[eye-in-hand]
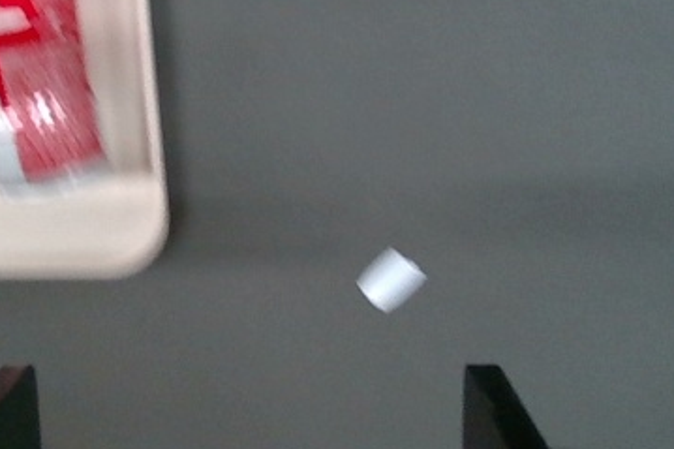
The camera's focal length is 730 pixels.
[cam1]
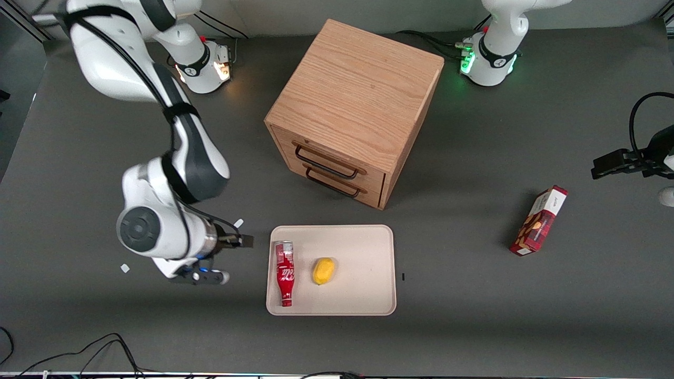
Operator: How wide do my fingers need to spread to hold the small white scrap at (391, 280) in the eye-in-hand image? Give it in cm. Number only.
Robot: 3.1
